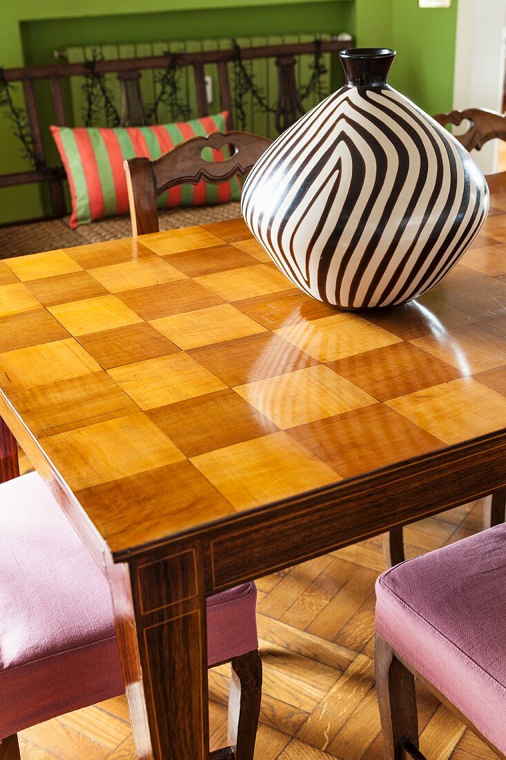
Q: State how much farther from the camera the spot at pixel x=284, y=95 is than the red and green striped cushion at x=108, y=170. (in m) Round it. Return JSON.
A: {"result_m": 0.6}
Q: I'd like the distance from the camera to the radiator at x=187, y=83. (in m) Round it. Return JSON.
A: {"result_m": 4.2}
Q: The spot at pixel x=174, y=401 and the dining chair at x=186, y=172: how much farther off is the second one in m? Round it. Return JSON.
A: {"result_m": 0.7}
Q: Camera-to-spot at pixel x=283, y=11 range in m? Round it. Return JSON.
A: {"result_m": 4.4}
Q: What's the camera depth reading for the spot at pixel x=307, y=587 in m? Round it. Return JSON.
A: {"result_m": 2.7}
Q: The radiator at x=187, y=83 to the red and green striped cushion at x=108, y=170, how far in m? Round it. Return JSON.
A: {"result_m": 0.6}
